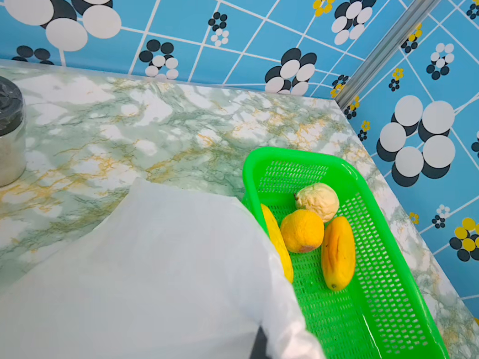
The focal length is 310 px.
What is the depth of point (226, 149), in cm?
58.0
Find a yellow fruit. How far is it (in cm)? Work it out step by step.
Pixel: (301, 224)
Edge pixels: (294, 212), (311, 250)
Span in pixels = √((311 - 294)² + (250 - 212)²) = 42 px
Real span ≈ 6.2 cm
Depth = focal length · real span / span in pixels = 310 · 6.2 / 42 = 45.8 cm
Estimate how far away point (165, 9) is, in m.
0.522
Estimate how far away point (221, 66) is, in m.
0.669
